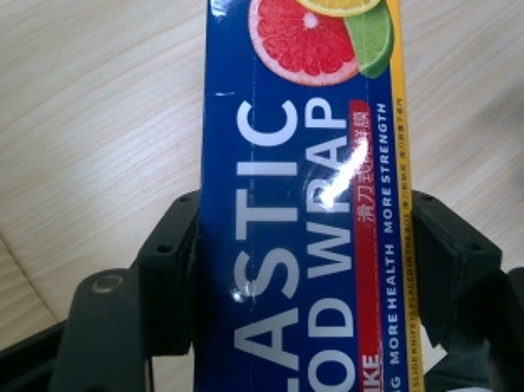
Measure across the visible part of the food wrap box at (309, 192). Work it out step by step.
True span ~ 5.1 cm
Edges: (203, 192), (409, 192)
Span in pixels = 409 - 203 = 206 px
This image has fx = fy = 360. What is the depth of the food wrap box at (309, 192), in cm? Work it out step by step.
Depth = focal length * true span / span in pixels = 360 * 5.1 / 206 = 8.9 cm
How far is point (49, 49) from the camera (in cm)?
26.3
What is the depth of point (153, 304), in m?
0.072
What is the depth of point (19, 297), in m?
0.234
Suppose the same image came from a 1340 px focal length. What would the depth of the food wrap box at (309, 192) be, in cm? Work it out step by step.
Depth = focal length * true span / span in pixels = 1340 * 5.1 / 206 = 33.2 cm
